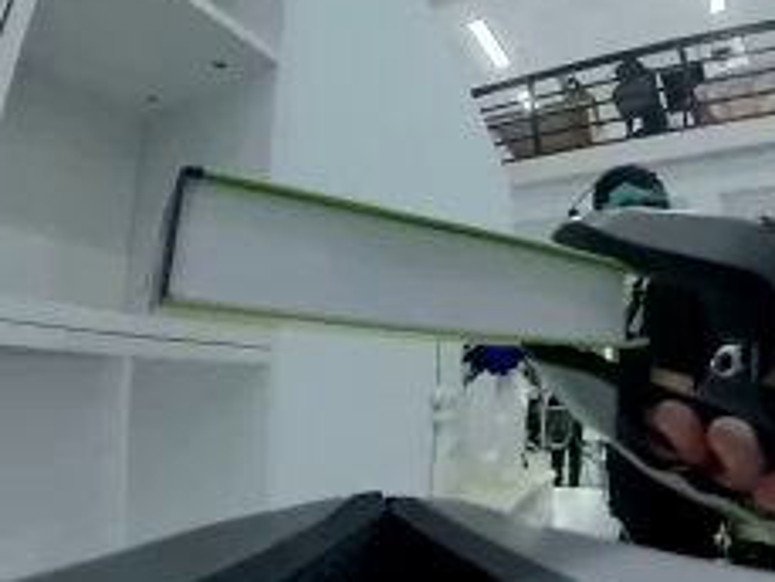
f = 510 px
Across, is the book bigger than 6 cm? (Y/N)
Answer:
N.
Let me know the depth of the book. Answer in cm.
Answer:
11.7
